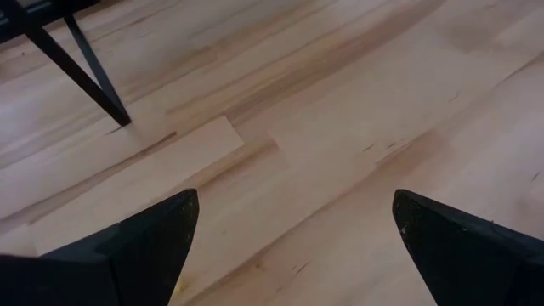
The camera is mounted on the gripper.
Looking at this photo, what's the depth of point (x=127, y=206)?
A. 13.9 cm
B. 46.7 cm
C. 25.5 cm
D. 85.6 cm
C

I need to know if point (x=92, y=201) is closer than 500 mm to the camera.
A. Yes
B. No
A

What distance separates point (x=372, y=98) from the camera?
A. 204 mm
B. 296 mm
B

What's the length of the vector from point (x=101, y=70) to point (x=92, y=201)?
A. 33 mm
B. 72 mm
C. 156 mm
C

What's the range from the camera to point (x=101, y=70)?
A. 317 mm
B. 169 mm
A

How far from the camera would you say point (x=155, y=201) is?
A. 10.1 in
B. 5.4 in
A

